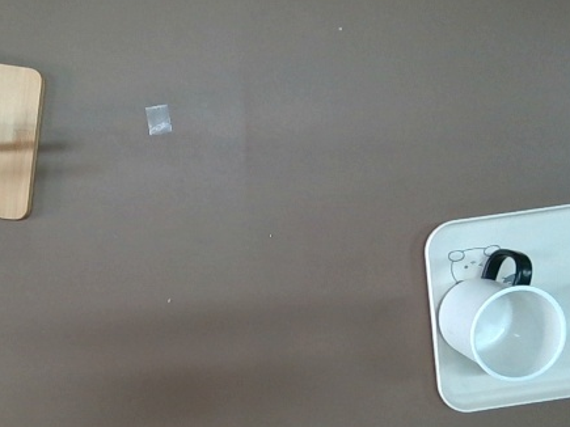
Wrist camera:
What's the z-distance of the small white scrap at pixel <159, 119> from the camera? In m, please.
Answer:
About 0.551 metres
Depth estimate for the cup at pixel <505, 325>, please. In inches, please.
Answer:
About 22.7 inches
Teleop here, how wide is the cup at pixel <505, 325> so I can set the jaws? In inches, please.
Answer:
About 3.9 inches
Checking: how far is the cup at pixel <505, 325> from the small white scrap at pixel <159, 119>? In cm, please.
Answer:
About 45.5 centimetres
